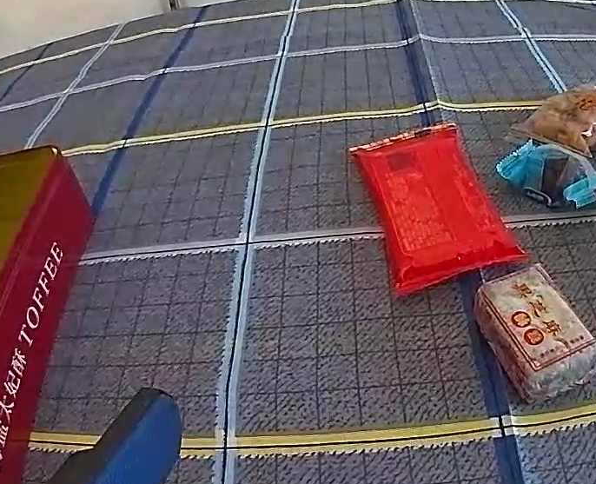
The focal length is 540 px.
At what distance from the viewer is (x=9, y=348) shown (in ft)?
0.68

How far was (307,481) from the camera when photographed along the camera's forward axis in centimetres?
17.9

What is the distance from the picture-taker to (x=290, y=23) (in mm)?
484

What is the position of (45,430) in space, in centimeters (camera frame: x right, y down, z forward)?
(-11.7, 8.2, 21.2)

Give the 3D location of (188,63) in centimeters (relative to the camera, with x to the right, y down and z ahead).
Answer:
(-10.2, -15.5, 45.1)

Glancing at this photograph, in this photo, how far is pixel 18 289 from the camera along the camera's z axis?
0.22 metres

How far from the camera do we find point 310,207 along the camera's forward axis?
0.28 metres

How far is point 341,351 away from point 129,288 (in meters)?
0.12

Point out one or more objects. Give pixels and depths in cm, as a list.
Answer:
- red flat pack [437,209]: 24.7 cm
- grey patterned pack [539,331]: 17.7 cm

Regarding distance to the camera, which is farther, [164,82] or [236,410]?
[164,82]

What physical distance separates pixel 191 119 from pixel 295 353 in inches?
8.55

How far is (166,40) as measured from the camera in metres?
0.51

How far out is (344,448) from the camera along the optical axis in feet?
0.61

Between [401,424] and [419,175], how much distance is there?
0.13 m

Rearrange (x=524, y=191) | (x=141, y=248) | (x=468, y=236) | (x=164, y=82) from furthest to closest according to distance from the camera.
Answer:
(x=164, y=82) → (x=141, y=248) → (x=524, y=191) → (x=468, y=236)

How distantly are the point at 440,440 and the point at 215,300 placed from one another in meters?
0.12

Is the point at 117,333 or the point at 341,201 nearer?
the point at 117,333

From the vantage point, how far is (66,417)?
21.5cm
